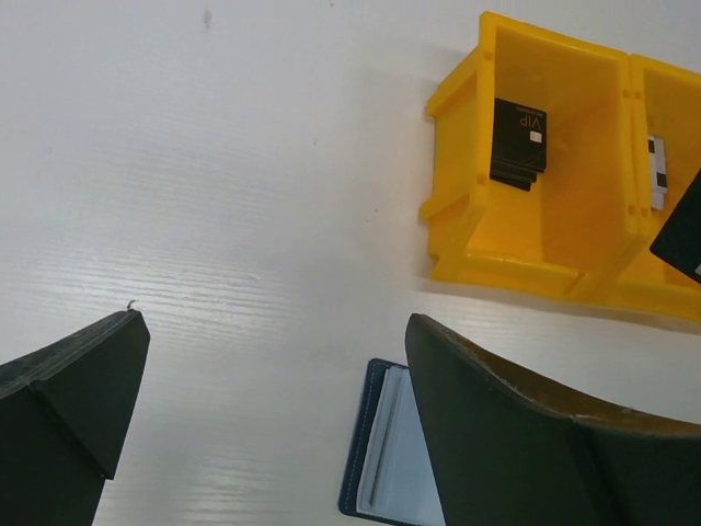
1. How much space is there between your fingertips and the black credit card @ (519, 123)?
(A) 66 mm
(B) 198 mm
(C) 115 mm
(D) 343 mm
(D)
